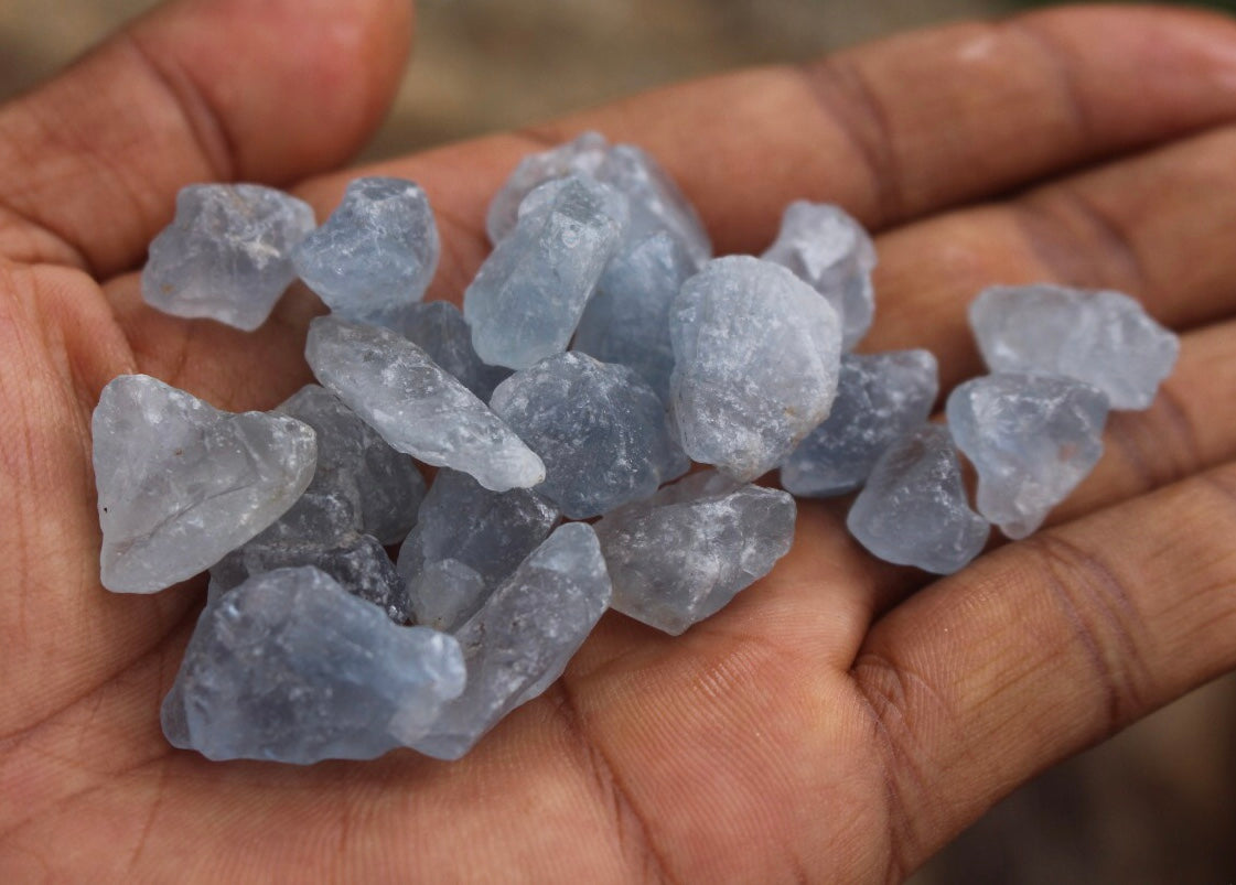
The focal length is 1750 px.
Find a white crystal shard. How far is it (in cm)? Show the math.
Location: (417, 403)
Endpoints: (310, 328), (538, 482)
Span in the image = √((538 − 310)² + (482 − 328)²) = 275 px
Real span ≈ 2.4 cm
Distance from the camera = focal length × real span ÷ span in the image = 1750 × 2.4 ÷ 275 = 15.3 cm
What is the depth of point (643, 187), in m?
0.182
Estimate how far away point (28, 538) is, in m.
0.144
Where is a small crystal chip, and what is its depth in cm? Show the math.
Location: (749, 365)
Endpoints: (742, 478), (756, 258)
Span in the image = √((756 − 742)² + (478 − 258)²) = 220 px
Real span ≈ 2.0 cm
Distance from the camera = focal length × real span ÷ span in the image = 1750 × 2.0 ÷ 220 = 15.9 cm
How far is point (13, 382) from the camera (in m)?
0.149
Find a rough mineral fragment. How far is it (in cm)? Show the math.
Location: (307, 677)
Endpoints: (175, 679), (462, 671)
Span in the image = √((462 − 175)² + (679 − 671)²) = 287 px
Real span ≈ 2.3 cm
Distance from the camera = focal length × real span ÷ span in the image = 1750 × 2.3 ÷ 287 = 14.0 cm
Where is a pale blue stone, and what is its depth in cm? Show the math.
Location: (590, 433)
Endpoints: (511, 376), (662, 482)
Span in the image = √((662 − 511)² + (482 − 376)²) = 184 px
Real span ≈ 1.7 cm
Distance from the camera = focal length × real span ÷ span in the image = 1750 × 1.7 ÷ 184 = 16.2 cm
